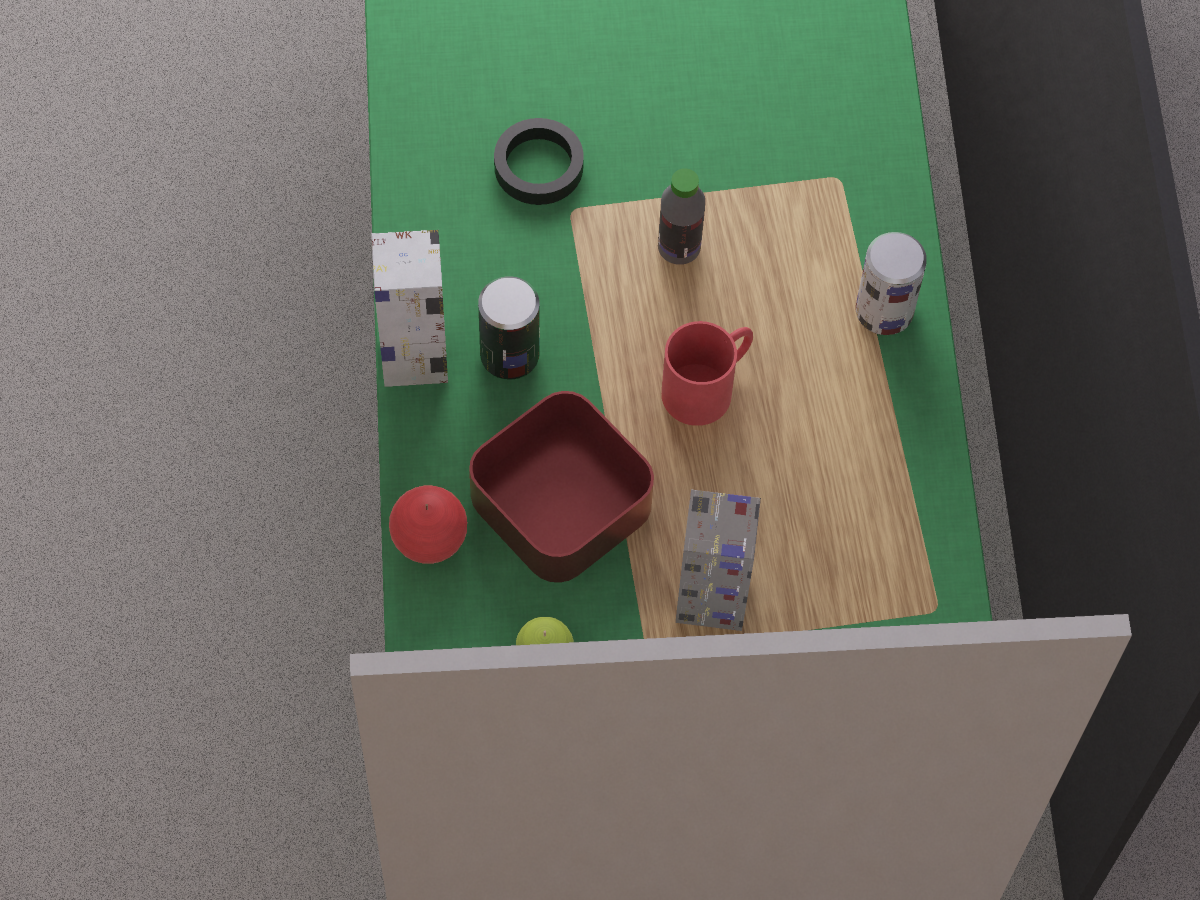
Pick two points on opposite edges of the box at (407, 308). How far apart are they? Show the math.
Real size: about 6.9 cm
Endpoints: (376, 310), (442, 306)
Apparent size = sqrt((442 - 376)^2 + (310 - 306)^2) = 66 px
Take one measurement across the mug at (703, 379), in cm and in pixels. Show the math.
Real size: about 11.5 cm
Endpoints: (697, 425), (711, 323)
Apparent size = sqrt((711 - 697)^2 + (425 - 323)^2) = 103 px
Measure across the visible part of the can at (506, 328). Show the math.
Real size: about 6.4 cm
Endpoints: (479, 328), (538, 328)
Apparent size = 538 - 479 = 59 px
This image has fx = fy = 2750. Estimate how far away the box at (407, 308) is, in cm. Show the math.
Depth = focal length * real size / apparent size = 2750 * 6.9 / 66 = 287.5 cm
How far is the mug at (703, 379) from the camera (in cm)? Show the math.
Depth = focal length * real size / apparent size = 2750 * 11.5 / 103 = 307.0 cm
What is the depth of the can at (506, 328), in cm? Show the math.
Depth = focal length * real size / apparent size = 2750 * 6.4 / 59 = 298.3 cm
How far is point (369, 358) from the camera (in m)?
4.012
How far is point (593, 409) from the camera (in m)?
2.962
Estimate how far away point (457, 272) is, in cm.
311.0
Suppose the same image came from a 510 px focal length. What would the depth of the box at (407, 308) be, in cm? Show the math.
Depth = focal length * real size / apparent size = 510 * 6.9 / 66 = 53.3 cm
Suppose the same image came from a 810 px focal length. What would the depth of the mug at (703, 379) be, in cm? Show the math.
Depth = focal length * real size / apparent size = 810 * 11.5 / 103 = 90.4 cm
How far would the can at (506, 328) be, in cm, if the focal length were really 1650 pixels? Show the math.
Depth = focal length * real size / apparent size = 1650 * 6.4 / 59 = 179.0 cm
